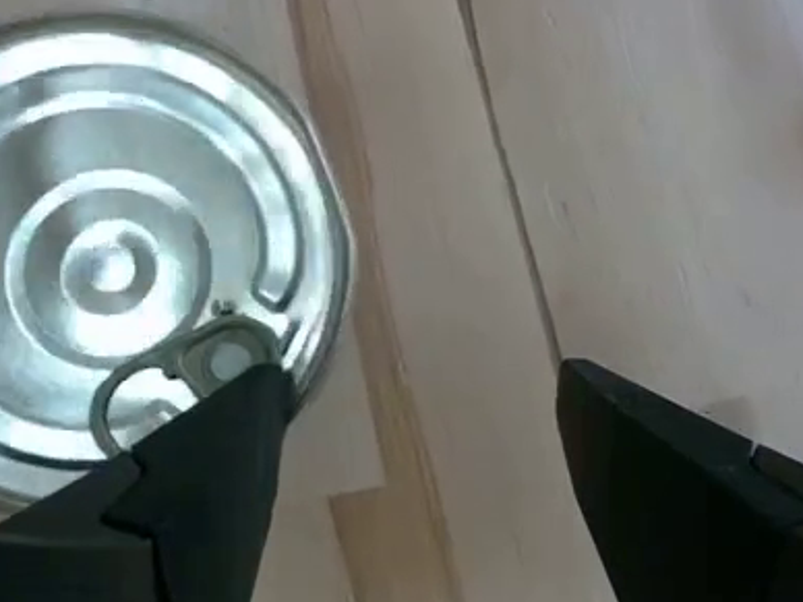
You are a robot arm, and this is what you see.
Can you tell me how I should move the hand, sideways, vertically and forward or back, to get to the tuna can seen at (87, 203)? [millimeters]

74 millimeters left / 20 millimeters up / 51 millimeters forward

